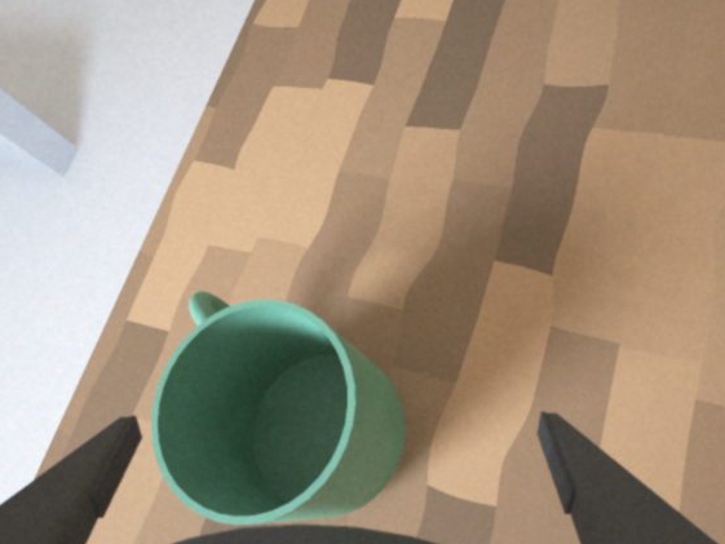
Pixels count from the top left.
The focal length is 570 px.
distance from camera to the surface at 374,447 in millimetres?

250

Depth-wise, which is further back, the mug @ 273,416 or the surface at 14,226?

surface at 14,226

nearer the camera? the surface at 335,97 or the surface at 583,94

surface at 583,94

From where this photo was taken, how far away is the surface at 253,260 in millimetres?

371

